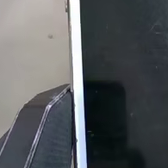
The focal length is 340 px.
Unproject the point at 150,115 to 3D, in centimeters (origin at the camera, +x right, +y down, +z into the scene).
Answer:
(1.8, 0.9, 9.3)

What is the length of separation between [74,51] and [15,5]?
7.9 centimetres

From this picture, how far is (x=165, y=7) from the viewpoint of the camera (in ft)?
0.320

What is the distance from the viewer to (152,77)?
9.5 cm

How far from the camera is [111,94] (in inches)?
3.74

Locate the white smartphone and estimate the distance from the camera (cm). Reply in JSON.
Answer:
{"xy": [163, 75], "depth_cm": 9.5}

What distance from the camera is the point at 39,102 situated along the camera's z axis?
85 millimetres

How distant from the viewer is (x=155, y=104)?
0.094 metres

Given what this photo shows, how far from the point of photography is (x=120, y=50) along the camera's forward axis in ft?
0.316

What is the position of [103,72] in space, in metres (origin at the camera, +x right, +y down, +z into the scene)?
(0.006, -0.003, 0.096)

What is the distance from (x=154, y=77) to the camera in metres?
0.095

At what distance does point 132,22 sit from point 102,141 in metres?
0.035

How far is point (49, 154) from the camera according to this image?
7.6cm

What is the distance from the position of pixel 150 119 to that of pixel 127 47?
0.021 m
